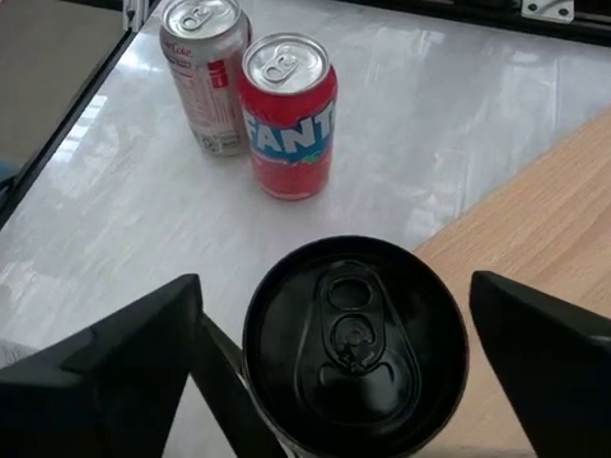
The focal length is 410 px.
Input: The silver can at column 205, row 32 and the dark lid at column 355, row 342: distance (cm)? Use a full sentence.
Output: The silver can at column 205, row 32 and the dark lid at column 355, row 342 sit about 23.8 cm from each other.
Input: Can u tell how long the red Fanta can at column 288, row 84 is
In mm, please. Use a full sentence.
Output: The real-world length of the red Fanta can at column 288, row 84 comes to approximately 122 mm.
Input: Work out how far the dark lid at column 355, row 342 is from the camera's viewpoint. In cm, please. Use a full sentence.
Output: The dark lid at column 355, row 342 lies at roughly 10.2 cm from the camera.
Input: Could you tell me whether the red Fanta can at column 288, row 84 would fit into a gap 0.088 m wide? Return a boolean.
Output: true
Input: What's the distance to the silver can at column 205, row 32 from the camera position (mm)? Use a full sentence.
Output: Measured from the camera, the silver can at column 205, row 32 is 266 mm away.
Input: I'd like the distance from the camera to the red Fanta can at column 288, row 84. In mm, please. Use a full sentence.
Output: The red Fanta can at column 288, row 84 has a depth from the camera of 244 mm.
